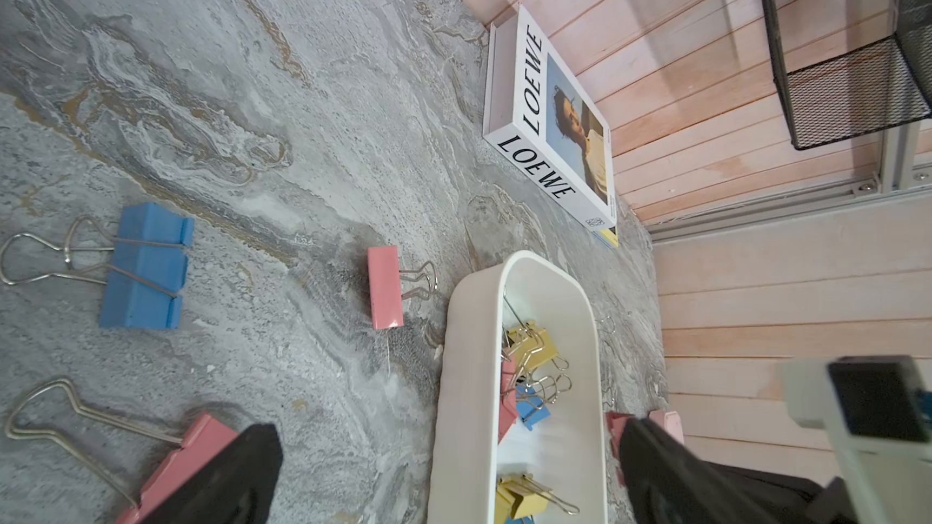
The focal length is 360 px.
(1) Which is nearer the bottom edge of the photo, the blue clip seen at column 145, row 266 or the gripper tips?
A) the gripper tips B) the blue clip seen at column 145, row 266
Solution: A
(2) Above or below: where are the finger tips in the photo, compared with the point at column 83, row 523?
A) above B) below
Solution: A
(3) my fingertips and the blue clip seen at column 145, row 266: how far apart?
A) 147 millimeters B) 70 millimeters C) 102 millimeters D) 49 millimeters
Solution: A
